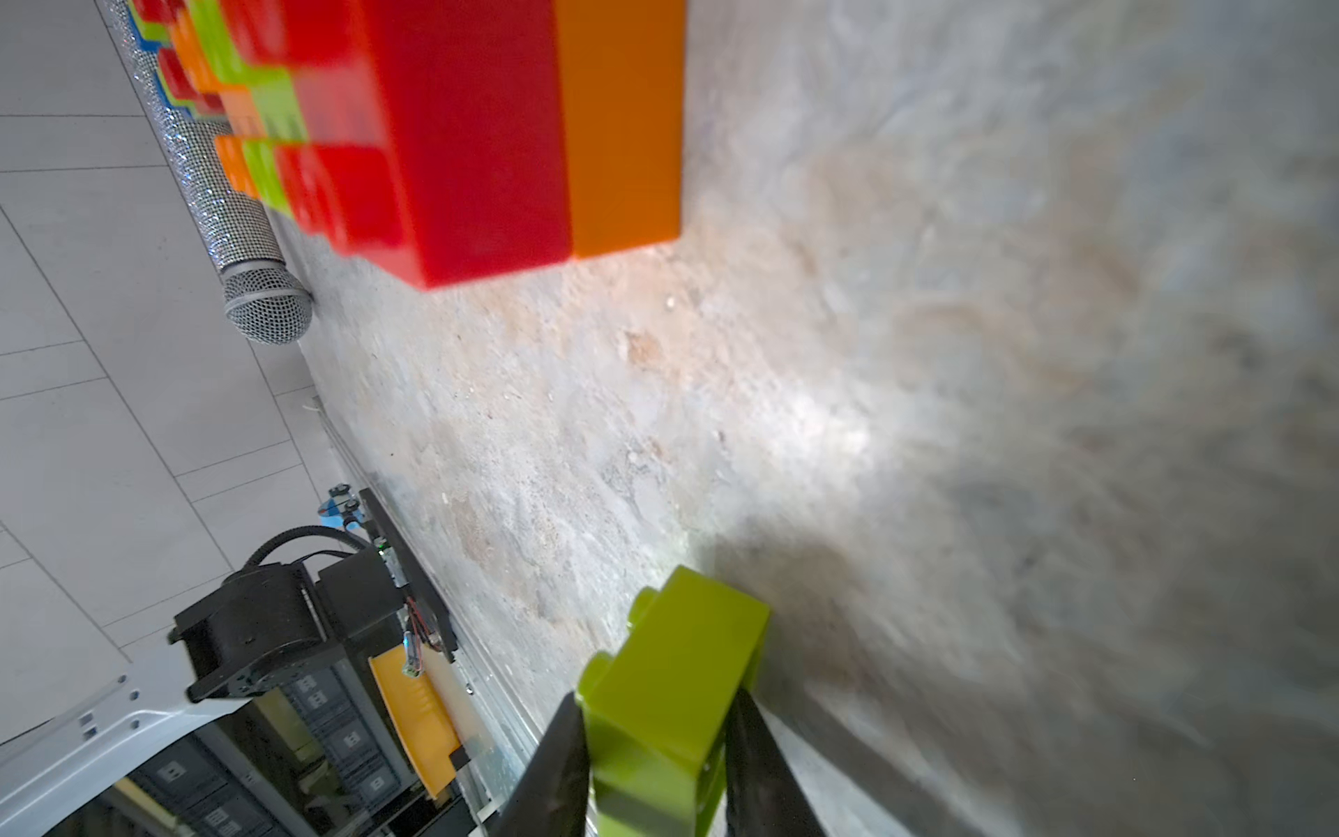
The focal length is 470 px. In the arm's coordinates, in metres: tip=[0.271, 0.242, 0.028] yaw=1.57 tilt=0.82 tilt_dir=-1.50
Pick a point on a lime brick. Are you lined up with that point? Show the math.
Lime brick: pixel (674, 688)
Where the gripper would land, going straight down: (714, 652)
Error right in the image: about 0.009 m, ignoring height (the point only appears left of the landing spot because of the viewpoint)
Error up in the image: about 0.019 m, ignoring height (the point only appears below the landing spot because of the viewpoint)
Image right, in the arm's axes = (cos(yaw), sin(yaw)) = (cos(1.57), sin(1.57)) = (0.001, 1.000)
Image up, in the arm's axes = (-sin(yaw), cos(yaw)) = (-1.000, 0.001)
Move = error right * image right + error up * image up = 0.009 * (0.001, 1.000) + 0.019 * (-1.000, 0.001) = (-0.019, 0.009) m
Target = tip + move = (0.271, 0.242) + (-0.019, 0.009) = (0.252, 0.251) m
Distance to move = sqrt((-0.019)^2 + 0.009^2) = 0.021 m
Lined up (within 0.02 m)? 0.021 >= 0.02, so no
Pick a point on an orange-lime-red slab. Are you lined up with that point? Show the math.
Orange-lime-red slab: pixel (492, 144)
Where the gripper would land, going straight down: (714, 652)
Error right in the image: about -0.012 m
Error up in the image: about 0.092 m
Image right, in the arm's axes = (cos(yaw), sin(yaw)) = (cos(1.57), sin(1.57)) = (0.001, 1.000)
Image up, in the arm's axes = (-sin(yaw), cos(yaw)) = (-1.000, 0.001)
Move = error right * image right + error up * image up = -0.012 * (0.001, 1.000) + 0.092 * (-1.000, 0.001) = (-0.092, -0.012) m
Target = tip + move = (0.271, 0.242) + (-0.092, -0.012) = (0.179, 0.230) m
Distance to move = sqrt((-0.092)^2 + (-0.012)^2) = 0.093 m
Lined up (within 0.02 m)? 0.093 >= 0.02, so no
